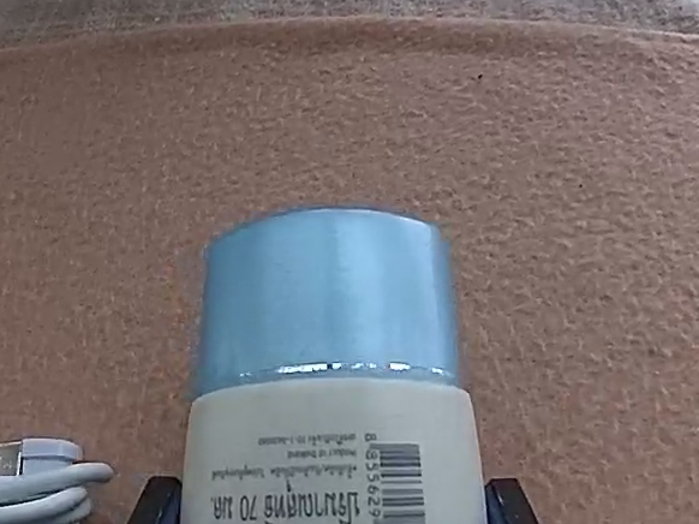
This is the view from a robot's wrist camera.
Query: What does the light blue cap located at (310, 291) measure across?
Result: around 4.0 centimeters
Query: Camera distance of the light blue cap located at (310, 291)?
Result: around 10.9 centimeters
